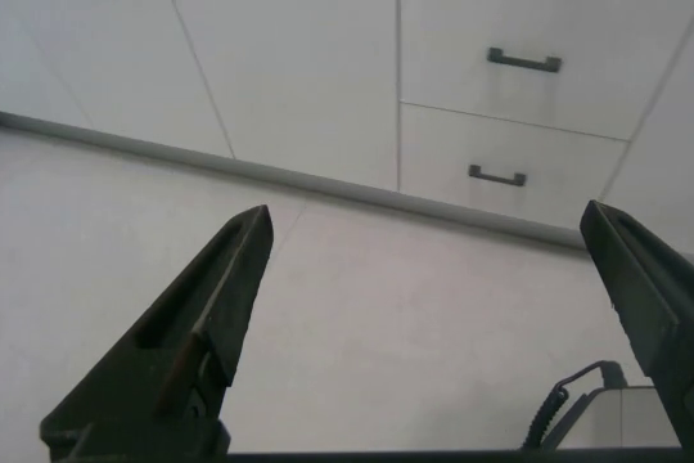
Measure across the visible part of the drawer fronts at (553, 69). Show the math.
True span ≈ 34.2 cm
Edge pixels: (402, 69), (662, 69)
Span in pixels = 662 - 402 = 260 px
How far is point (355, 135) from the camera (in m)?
0.731
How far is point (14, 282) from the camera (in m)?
0.798
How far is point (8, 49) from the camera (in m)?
0.826
